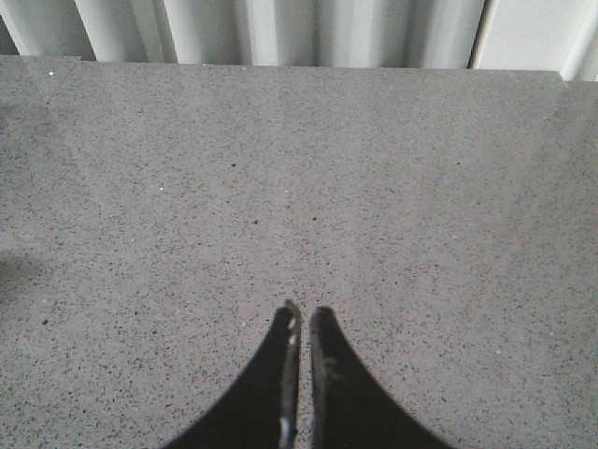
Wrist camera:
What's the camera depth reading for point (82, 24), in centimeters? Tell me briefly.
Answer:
That's 64.7 cm.
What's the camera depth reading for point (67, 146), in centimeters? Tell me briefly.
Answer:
That's 54.5 cm.
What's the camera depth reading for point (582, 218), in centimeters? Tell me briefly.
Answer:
That's 45.7 cm.
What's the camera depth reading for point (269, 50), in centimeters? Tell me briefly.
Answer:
That's 64.0 cm.
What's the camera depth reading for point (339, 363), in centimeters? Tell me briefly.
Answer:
That's 8.5 cm.
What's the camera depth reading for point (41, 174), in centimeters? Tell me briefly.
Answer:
That's 51.3 cm.
